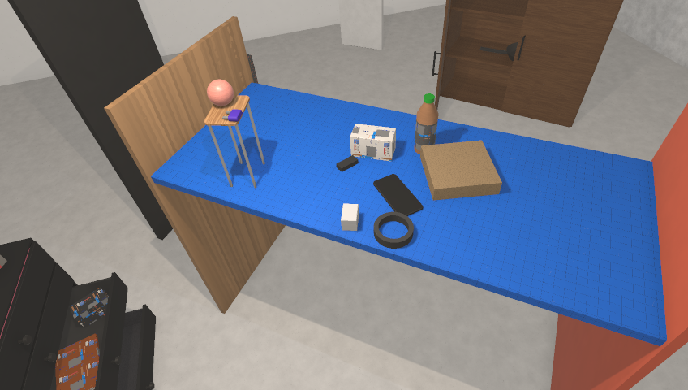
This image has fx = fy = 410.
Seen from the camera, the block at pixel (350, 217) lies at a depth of 1.04m.
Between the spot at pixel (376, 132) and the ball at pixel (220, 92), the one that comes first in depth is the ball at pixel (220, 92).
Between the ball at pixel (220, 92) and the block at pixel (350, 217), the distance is 0.45m.
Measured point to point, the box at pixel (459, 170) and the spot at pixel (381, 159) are 0.24m apart.
